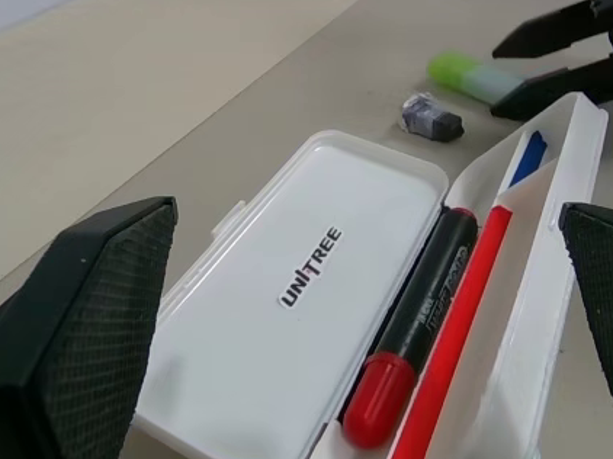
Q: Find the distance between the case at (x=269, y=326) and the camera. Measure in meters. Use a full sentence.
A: The distance from the camera to the case at (x=269, y=326) is 0.244m.
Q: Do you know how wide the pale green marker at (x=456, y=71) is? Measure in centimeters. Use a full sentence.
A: The width across the pale green marker at (x=456, y=71) works out to 2.5cm.
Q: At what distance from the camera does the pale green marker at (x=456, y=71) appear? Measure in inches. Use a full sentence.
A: From the lens, the pale green marker at (x=456, y=71) is about 15.8in away.
